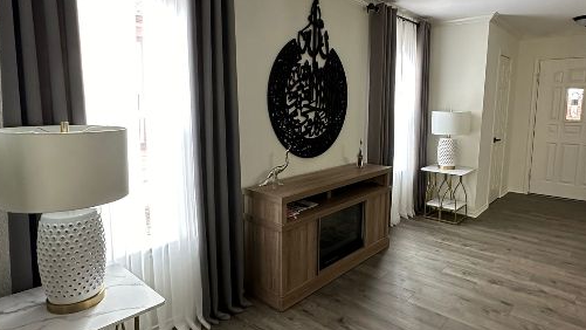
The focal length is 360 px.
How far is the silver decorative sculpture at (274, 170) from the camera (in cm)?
278.5
